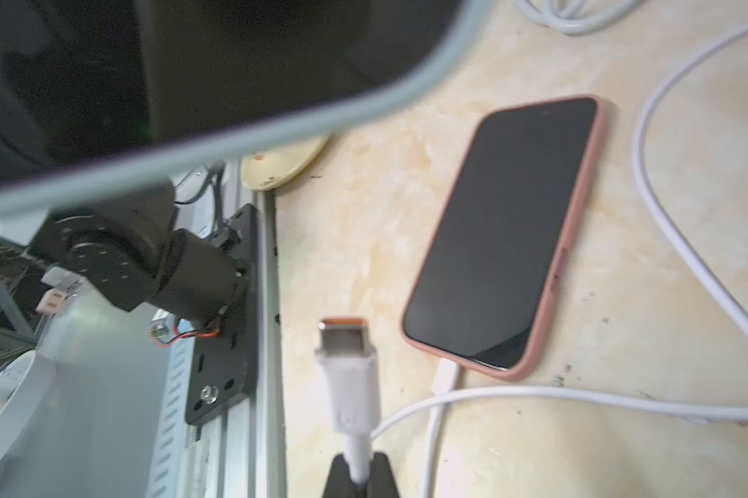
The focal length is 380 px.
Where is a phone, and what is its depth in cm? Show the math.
Location: (480, 307)
Edge pixels: (461, 364), (554, 101)
Apparent span = √((554 − 461)² + (364 − 101)²) = 279 px
Real span ≈ 14.3 cm
Distance from the camera = focal length × real span / apparent span = 380 × 14.3 / 279 = 19.5 cm
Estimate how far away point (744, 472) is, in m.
0.115
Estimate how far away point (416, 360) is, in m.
0.202
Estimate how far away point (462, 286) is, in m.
0.197
